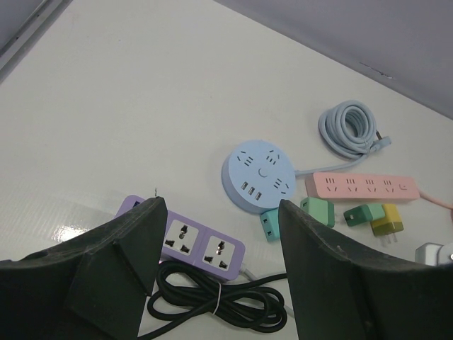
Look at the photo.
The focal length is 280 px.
Which sideways error, right or left from the camera's view, does the plug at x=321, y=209 have when the gripper is the reference?
1: left
2: right
2
If the plug were shoved to the right across the picture, would it head toward the middle or the edge?
1: the middle
2: the edge
2
